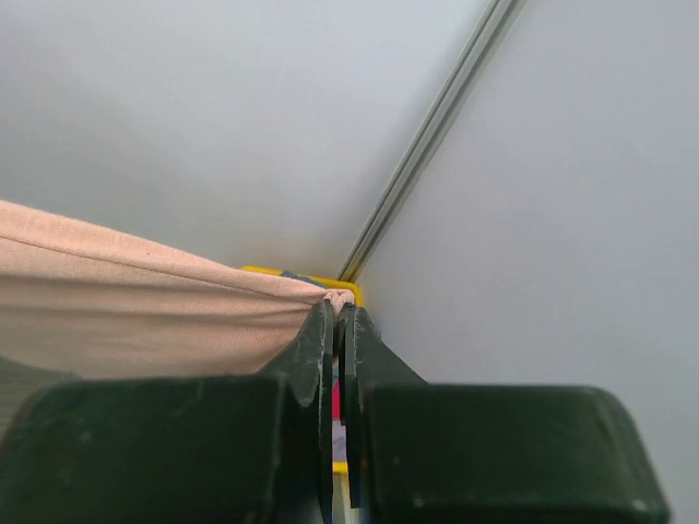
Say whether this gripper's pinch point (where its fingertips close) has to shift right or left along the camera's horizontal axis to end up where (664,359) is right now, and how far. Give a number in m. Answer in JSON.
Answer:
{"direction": "right", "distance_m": 0.244}

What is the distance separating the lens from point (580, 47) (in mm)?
449

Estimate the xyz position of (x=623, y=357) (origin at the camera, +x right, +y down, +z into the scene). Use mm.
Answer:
(228, 80, 355)

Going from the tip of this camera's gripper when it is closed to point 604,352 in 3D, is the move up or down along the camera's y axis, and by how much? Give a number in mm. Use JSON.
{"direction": "down", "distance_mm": 61}

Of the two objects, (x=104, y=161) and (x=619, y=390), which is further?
(x=104, y=161)

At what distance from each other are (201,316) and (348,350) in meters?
0.088

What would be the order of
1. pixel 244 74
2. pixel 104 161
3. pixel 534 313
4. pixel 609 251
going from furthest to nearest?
pixel 104 161, pixel 244 74, pixel 534 313, pixel 609 251

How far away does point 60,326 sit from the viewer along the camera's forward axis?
0.163 meters

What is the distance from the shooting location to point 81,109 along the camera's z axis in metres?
0.605

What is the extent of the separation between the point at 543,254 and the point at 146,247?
1.330 ft

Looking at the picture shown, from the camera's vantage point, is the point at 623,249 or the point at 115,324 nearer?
the point at 115,324

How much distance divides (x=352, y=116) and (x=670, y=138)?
42.9cm

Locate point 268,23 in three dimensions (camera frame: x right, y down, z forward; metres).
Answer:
(-0.109, -0.311, 0.555)

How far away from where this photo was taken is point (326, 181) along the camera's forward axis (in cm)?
75.3

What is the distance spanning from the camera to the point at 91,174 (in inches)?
26.90

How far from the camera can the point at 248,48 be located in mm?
574

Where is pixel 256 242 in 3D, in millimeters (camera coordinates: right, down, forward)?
(-187, -37, 843)

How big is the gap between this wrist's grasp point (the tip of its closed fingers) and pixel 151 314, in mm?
75

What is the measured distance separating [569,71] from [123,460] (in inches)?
21.37

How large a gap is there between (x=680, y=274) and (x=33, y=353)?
414 mm

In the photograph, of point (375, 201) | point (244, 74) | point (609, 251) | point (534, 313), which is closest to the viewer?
point (609, 251)

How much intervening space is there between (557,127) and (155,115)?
54.3 cm

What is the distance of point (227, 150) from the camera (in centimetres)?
68.3

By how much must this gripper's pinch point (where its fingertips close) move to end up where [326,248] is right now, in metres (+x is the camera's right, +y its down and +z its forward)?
(-0.049, -0.045, 0.729)

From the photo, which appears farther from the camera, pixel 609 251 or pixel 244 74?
pixel 244 74

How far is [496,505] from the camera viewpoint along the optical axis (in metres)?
0.029

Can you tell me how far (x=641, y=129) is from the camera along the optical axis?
0.374 m
